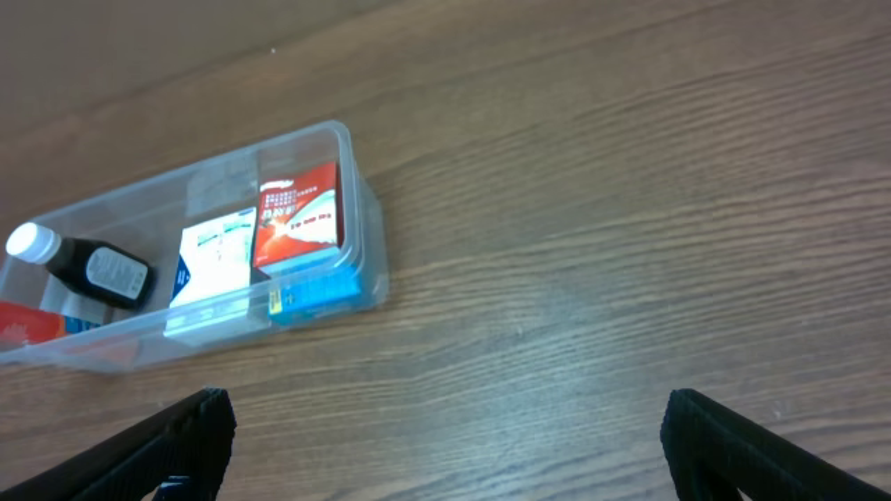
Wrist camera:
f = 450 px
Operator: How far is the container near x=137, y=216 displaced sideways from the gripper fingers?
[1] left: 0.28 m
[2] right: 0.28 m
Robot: 1
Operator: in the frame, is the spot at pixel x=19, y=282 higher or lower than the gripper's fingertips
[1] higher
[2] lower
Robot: 1
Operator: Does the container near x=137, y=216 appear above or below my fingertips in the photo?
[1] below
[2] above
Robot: 2
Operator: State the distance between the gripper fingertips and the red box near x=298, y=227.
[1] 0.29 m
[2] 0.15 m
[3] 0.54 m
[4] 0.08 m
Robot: 1
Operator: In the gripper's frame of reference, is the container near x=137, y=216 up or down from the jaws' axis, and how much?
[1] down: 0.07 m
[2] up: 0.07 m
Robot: 1
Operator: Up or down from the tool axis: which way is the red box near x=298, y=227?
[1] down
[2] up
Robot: 1
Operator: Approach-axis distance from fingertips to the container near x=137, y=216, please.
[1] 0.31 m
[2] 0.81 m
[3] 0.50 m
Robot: 1
